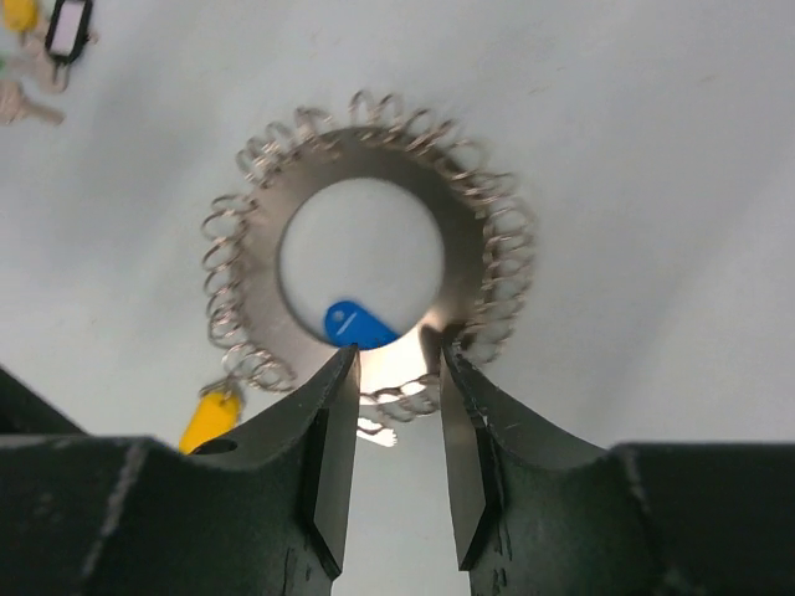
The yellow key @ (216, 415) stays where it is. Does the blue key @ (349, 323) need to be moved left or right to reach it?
left

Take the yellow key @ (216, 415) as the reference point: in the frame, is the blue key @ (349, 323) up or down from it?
up

